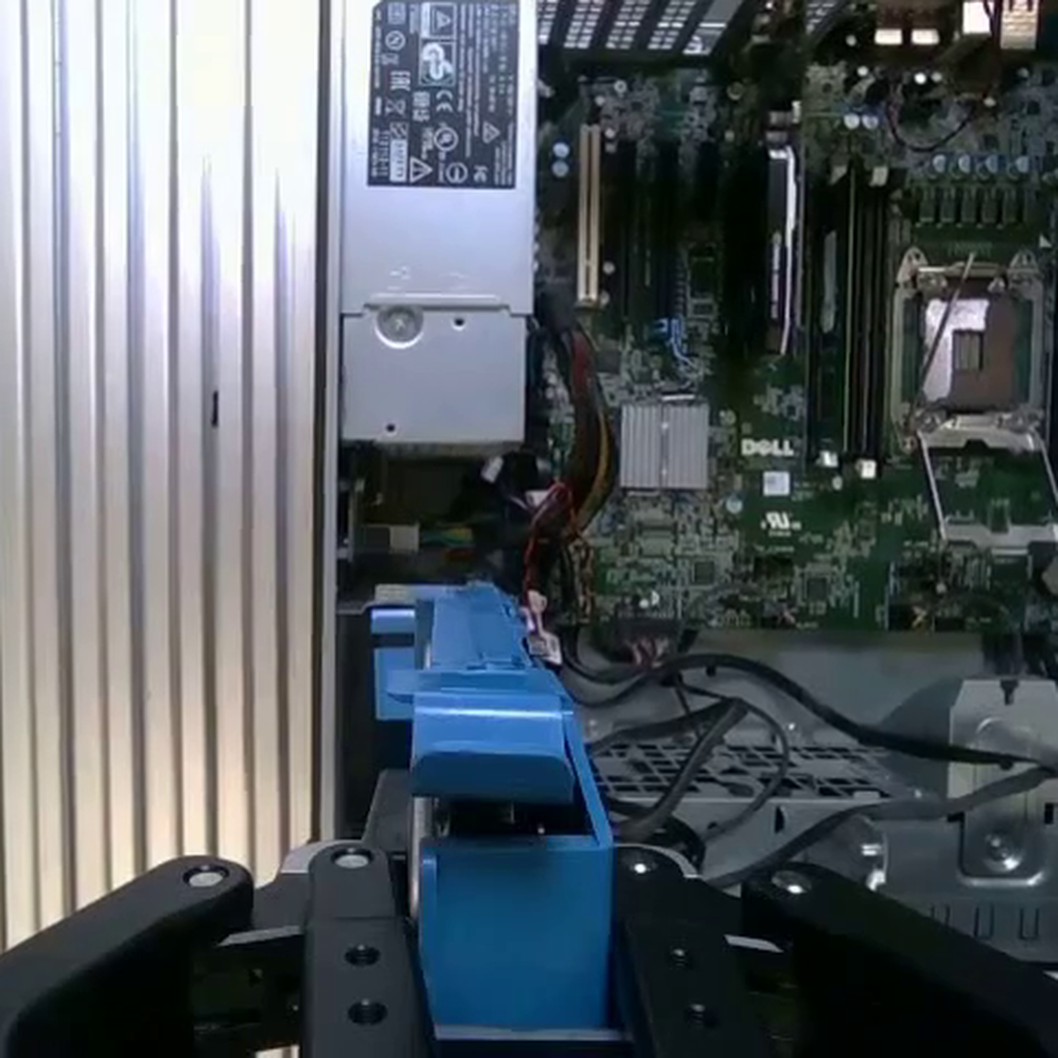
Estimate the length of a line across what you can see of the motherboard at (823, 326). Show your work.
Real span ≈ 28.3 cm
Endpoints: (823, 58), (823, 627)
Span in pixels = 627 - 58 = 569 px
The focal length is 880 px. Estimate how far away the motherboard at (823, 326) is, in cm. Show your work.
Distance from the camera = focal length × real span / span in pixels = 880 × 28.3 / 569 = 43.8 cm
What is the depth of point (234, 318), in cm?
46.3
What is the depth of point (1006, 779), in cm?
33.6
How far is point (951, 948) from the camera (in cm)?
9.5
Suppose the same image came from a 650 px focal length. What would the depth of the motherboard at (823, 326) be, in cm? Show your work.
Distance from the camera = focal length × real span / span in pixels = 650 × 28.3 / 569 = 32.3 cm
